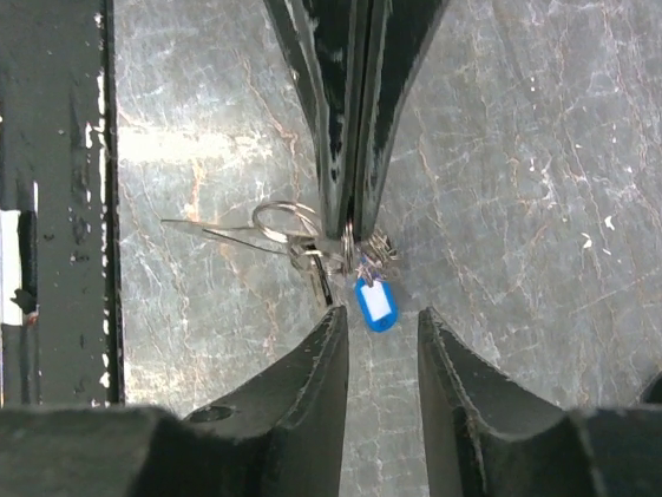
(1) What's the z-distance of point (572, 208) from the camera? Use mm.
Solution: 370 millimeters
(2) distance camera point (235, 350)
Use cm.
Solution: 34.2 centimeters
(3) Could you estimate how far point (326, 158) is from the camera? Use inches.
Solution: 4.8 inches
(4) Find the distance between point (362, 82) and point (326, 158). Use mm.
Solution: 21 millimeters
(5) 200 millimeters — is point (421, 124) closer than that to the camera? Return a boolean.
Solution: false
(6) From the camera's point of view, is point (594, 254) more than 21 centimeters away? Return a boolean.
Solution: true
